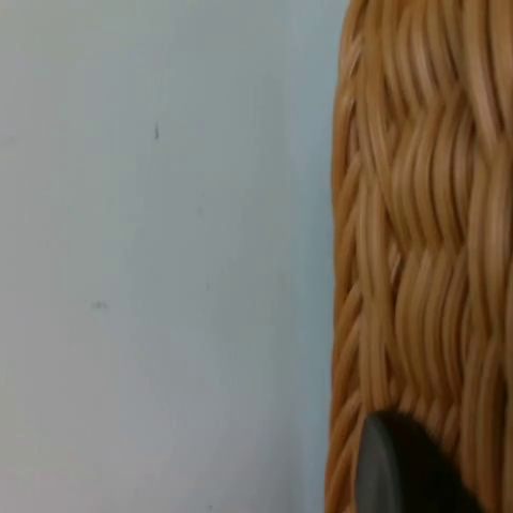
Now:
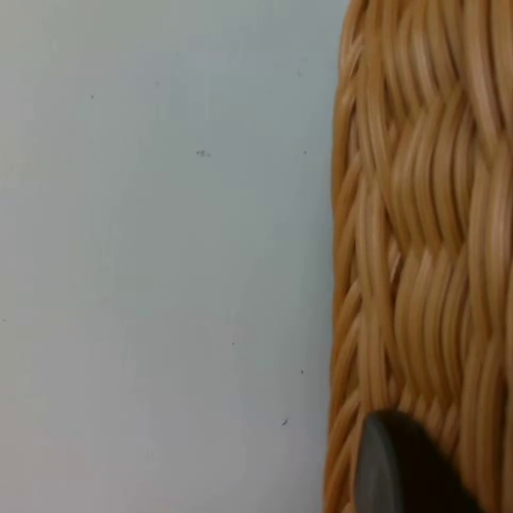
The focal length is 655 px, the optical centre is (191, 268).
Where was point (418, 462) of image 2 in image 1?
on the gripper
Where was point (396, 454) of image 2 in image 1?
on the gripper
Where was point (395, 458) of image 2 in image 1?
on the gripper
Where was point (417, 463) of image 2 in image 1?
on the gripper
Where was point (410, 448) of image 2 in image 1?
on the gripper
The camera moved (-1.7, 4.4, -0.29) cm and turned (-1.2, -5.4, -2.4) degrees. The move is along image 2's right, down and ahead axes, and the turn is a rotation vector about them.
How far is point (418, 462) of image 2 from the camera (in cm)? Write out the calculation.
In image 1: it moves with the camera, so can't triangulate
Depth ≈ 9.5 cm
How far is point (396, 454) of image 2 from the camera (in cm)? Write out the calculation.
In image 1: it moves with the camera, so can't triangulate
Depth ≈ 9.8 cm
